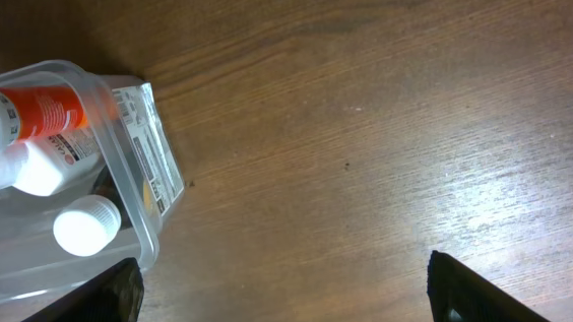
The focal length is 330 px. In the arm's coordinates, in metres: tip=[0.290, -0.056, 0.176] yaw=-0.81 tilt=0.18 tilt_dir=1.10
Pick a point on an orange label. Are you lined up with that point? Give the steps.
Orange label: pixel (32, 126)
Spot straight below the gripper: (286, 139)
Error right in the image: about -0.118 m
Error up in the image: about 0.031 m
Image right, in the arm's axes = (cos(yaw), sin(yaw)) = (cos(-0.81), sin(-0.81)) = (0.689, -0.724)
Image up, in the arm's axes = (-sin(yaw), cos(yaw)) = (0.724, 0.689)
Move = error right * image right + error up * image up = -0.118 * (0.689, -0.724) + 0.031 * (0.724, 0.689) = (-0.059, 0.107) m
New position = tip + move = (0.290, -0.056) + (-0.059, 0.107) = (0.231, 0.051) m
Length of the move = sqrt((-0.059)^2 + 0.107^2) = 0.122 m
Lined up (within 0.02 m)? 0.122 >= 0.02, so no
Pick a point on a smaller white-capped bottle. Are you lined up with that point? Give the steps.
Smaller white-capped bottle: pixel (86, 226)
Spot straight below the gripper: (286, 139)
Error right in the image: about -0.103 m
Error up in the image: about -0.024 m
Image right, in the arm's axes = (cos(yaw), sin(yaw)) = (cos(-0.81), sin(-0.81)) = (0.689, -0.724)
Image up, in the arm's axes = (-sin(yaw), cos(yaw)) = (0.724, 0.689)
Move = error right * image right + error up * image up = -0.103 * (0.689, -0.724) + (-0.024) * (0.724, 0.689) = (-0.088, 0.058) m
New position = tip + move = (0.290, -0.056) + (-0.088, 0.058) = (0.202, 0.002) m
Length of the move = sqrt((-0.088)^2 + 0.058^2) = 0.105 m
Lined up (within 0.02 m)? 0.105 >= 0.02, so no
